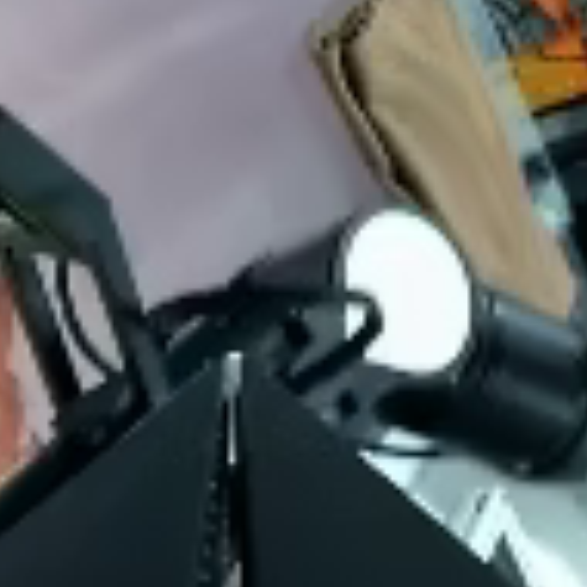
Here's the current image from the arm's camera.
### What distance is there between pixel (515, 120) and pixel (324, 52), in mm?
Roughly 307 millimeters.

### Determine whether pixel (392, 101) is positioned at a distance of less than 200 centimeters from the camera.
yes

